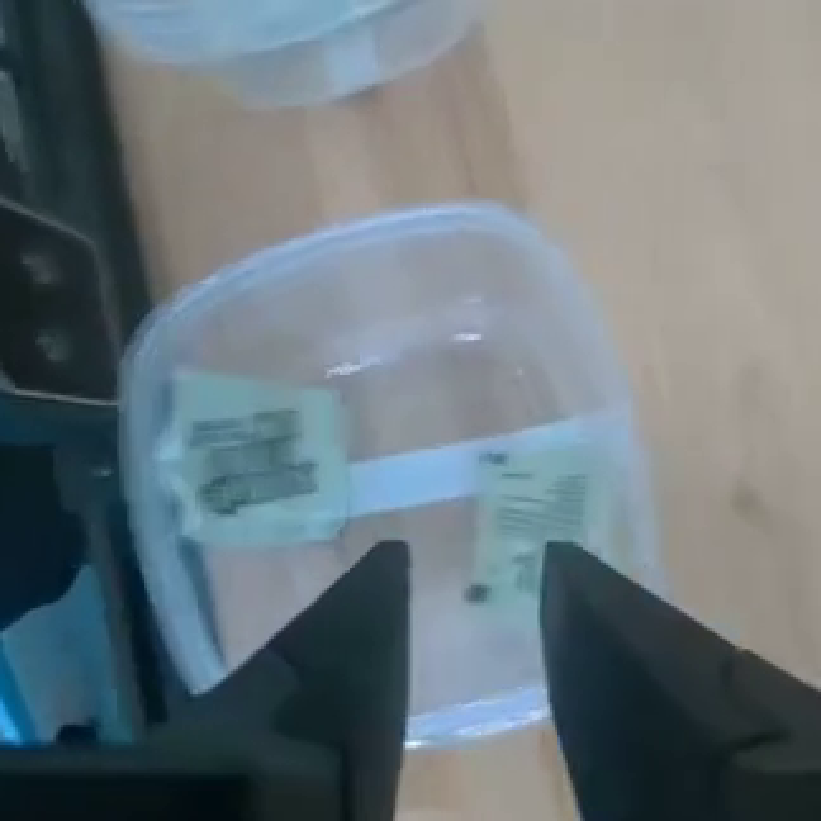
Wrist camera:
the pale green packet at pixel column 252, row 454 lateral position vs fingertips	38 millimeters left
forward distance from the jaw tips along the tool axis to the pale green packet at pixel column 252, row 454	46 millimeters
